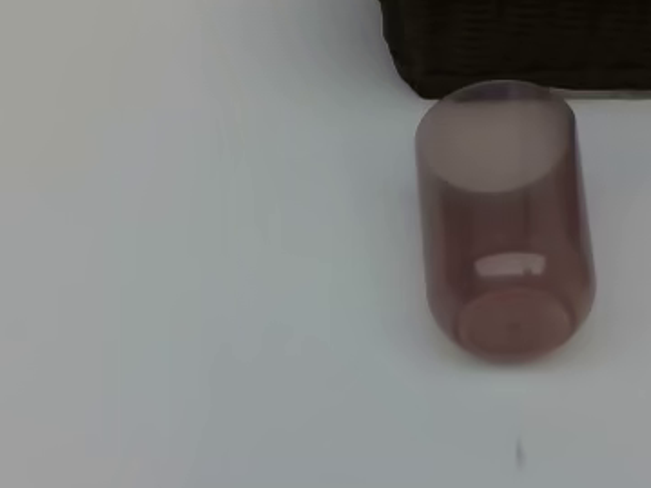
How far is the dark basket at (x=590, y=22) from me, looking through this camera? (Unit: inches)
about 18.2 in

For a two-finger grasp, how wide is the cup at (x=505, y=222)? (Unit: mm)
about 61 mm

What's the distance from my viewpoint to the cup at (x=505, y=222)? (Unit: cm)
about 39.6 cm

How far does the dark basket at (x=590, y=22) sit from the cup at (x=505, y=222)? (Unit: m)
about 0.120 m

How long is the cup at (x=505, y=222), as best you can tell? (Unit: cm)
about 11.1 cm

